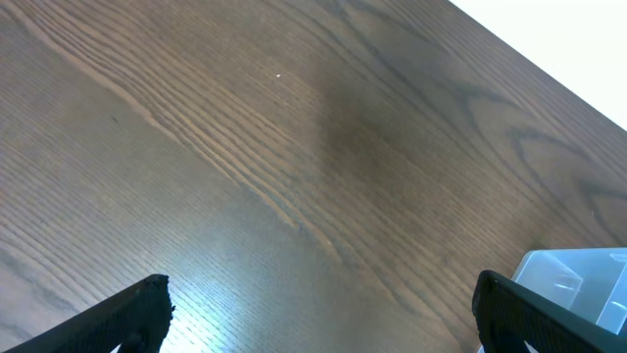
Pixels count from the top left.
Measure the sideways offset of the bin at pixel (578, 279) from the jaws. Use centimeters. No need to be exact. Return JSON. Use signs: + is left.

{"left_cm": -29}

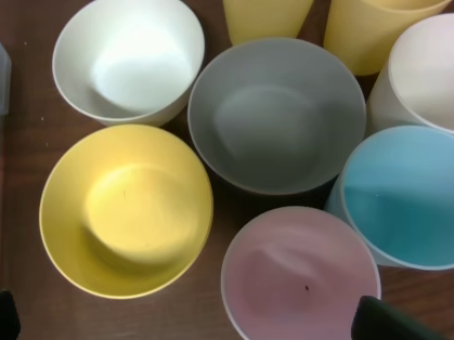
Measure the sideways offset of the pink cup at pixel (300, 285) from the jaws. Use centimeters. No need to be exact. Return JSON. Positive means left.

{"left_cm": -8}

